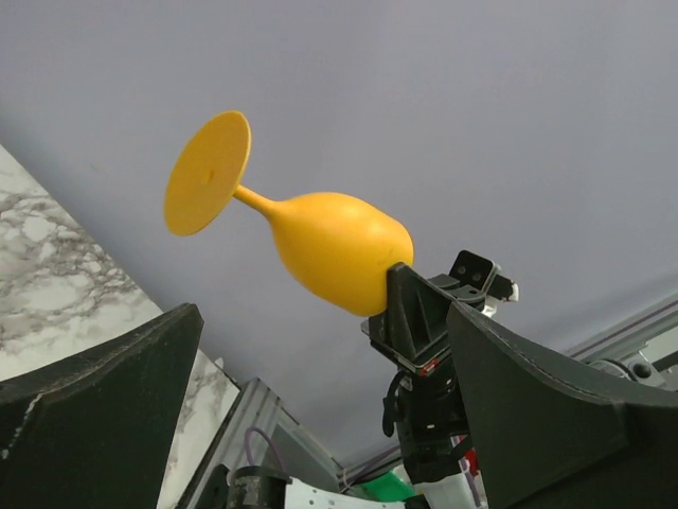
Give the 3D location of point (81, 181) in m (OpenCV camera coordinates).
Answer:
(-0.464, -0.138, 0.729)

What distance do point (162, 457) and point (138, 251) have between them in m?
0.73

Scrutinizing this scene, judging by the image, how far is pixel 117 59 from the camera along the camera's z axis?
645mm

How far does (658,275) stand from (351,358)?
0.54 metres

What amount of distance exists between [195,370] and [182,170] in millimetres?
577

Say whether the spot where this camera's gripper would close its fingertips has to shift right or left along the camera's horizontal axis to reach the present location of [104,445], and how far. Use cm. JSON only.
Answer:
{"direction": "left", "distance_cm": 4.5}

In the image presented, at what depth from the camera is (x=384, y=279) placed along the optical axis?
0.997 ft

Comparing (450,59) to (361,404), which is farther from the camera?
(361,404)

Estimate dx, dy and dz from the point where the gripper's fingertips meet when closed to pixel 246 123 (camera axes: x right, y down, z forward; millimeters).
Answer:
(-43, -89, 65)

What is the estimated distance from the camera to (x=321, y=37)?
58.9 cm

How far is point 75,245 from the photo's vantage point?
0.68 metres

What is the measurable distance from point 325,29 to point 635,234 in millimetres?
562

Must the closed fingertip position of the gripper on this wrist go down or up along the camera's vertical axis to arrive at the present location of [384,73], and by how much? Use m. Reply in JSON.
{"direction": "up", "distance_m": 0.287}

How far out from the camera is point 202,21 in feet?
1.99

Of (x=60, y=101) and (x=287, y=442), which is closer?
(x=60, y=101)

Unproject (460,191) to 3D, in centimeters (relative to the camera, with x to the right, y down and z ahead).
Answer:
(18.3, -10.6, 64.7)

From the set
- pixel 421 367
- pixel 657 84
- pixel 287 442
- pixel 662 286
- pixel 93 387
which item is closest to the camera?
pixel 93 387

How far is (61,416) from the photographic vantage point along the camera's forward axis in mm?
76

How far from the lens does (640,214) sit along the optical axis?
24.70 inches

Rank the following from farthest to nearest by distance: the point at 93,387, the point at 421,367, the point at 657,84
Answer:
the point at 657,84 > the point at 421,367 > the point at 93,387

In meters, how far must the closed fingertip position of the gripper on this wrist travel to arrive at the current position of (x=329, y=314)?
0.62

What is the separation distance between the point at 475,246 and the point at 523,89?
24.2 centimetres

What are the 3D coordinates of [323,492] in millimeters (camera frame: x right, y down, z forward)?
(-25, 309, 547)

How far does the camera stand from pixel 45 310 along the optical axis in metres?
0.58

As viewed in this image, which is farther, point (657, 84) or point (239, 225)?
point (239, 225)

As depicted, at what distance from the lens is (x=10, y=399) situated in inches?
2.68

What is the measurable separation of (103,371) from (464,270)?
0.38 meters
